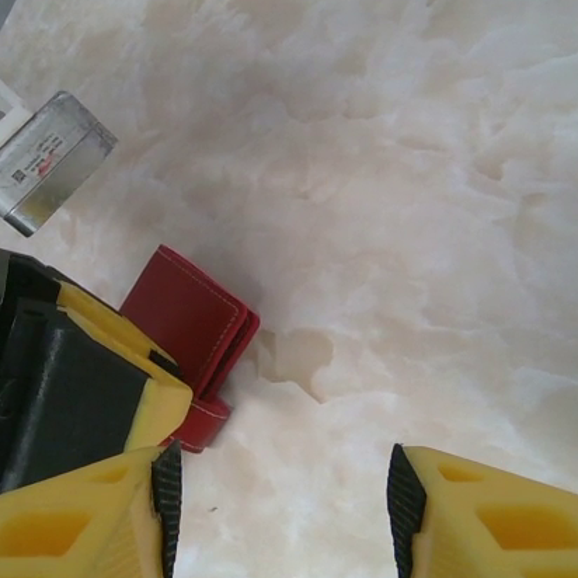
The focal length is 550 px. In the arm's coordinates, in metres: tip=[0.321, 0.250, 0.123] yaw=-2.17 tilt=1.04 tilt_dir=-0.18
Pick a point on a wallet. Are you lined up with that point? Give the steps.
Wallet: pixel (178, 307)
Going straight down, the gripper lands at: (480, 500)
Offset right in the picture ≈ -0.120 m
Offset up in the picture ≈ 0.087 m
Picture right, in the arm's axes = (cos(yaw), sin(yaw)) = (cos(-2.17), sin(-2.17)) = (-0.564, -0.826)
Picture up, in the arm's axes = (-sin(yaw), cos(yaw)) = (0.826, -0.564)
Move = offset right × picture right + offset up × picture up = -0.120 × (-0.564, -0.826) + 0.087 × (0.826, -0.564) = (0.140, 0.050) m
New position = tip + move = (0.321, 0.250) + (0.140, 0.050) = (0.461, 0.300) m
Distance to move = √(0.140² + 0.050²) = 0.149 m
Lined up (within 0.02 m)? 0.149 ≥ 0.02, so no
